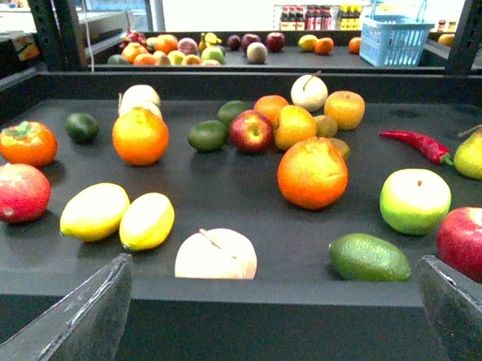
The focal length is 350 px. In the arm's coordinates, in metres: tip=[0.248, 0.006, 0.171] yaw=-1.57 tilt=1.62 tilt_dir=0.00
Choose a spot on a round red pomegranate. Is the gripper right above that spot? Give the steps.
Round red pomegranate: pixel (16, 192)
Spot straight below the gripper: below the image
Gap right in the image ≈ -0.298 m
Gap up in the image ≈ 0.303 m
Image right, in the arm's axes = (cos(yaw), sin(yaw)) = (cos(-1.57), sin(-1.57)) = (0.001, -1.000)
Image up, in the arm's axes = (-sin(yaw), cos(yaw)) = (1.000, 0.001)
Move = gap right × image right + gap up × image up = -0.298 × (0.001, -1.000) + 0.303 × (1.000, 0.001) = (0.303, 0.298) m
Goal = tip + move = (0.248, 0.006) + (0.303, 0.298) = (0.551, 0.304) m
Length of the move = √(0.303² + 0.298²) = 0.425 m
Lined up (within 0.02 m)? 0.425 ≥ 0.02, so no
